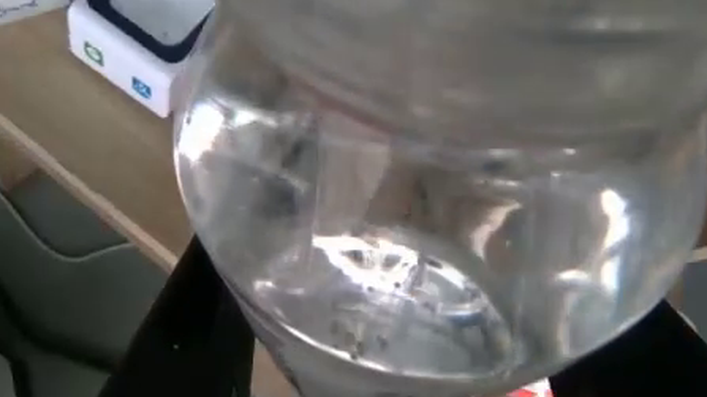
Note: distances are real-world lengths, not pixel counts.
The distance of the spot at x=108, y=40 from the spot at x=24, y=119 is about 9.4 centimeters.
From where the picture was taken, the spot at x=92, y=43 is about 38.0 centimeters away.
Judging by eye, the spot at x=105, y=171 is 39.5 centimeters from the camera.
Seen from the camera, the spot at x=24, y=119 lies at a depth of 39.0 centimeters.
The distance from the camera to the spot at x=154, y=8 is 39.1 centimeters.
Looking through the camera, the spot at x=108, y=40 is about 37.2 centimeters away.
